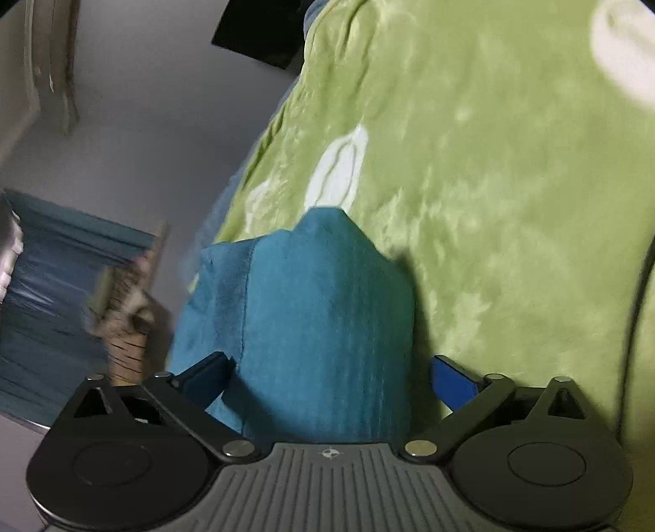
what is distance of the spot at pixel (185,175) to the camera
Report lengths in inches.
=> 88 inches
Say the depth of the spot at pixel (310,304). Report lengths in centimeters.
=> 15 centimeters
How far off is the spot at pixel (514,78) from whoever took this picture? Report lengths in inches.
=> 5 inches
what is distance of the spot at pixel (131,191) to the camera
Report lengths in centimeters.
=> 199 centimeters
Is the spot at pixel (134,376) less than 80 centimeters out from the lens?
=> no
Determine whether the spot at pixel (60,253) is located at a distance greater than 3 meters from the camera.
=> no
